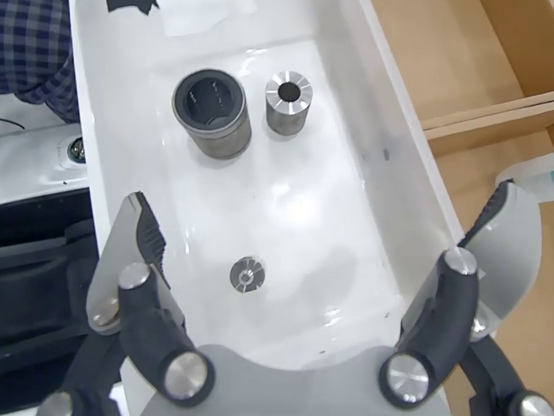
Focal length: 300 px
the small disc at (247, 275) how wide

0.024 meters

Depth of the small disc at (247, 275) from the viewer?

0.204 meters

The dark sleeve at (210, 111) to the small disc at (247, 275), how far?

0.135 meters

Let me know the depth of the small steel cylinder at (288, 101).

0.252 meters

